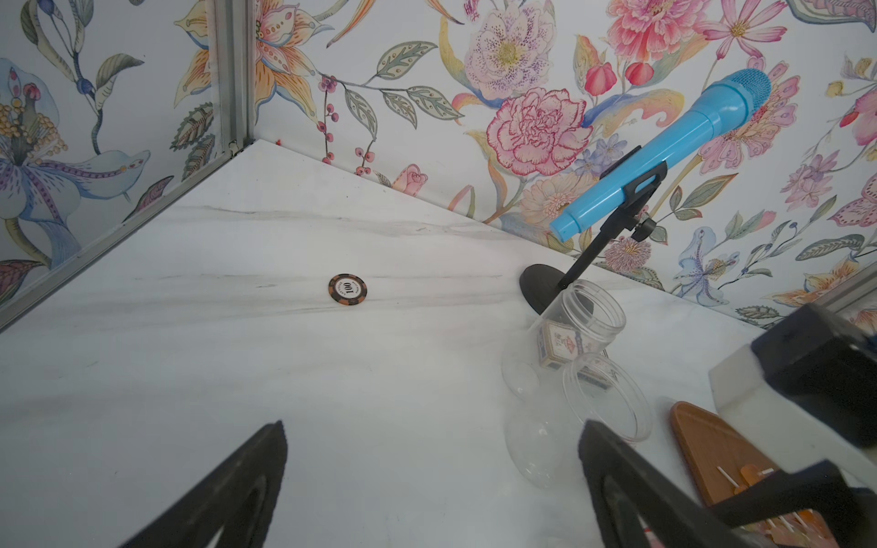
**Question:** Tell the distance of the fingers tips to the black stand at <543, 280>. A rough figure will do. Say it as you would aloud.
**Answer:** three hundred eighty-eight millimetres

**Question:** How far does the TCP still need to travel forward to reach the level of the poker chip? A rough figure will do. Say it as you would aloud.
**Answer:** two hundred eighteen millimetres

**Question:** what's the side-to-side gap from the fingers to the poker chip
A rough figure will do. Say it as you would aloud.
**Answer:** left by ninety-one millimetres

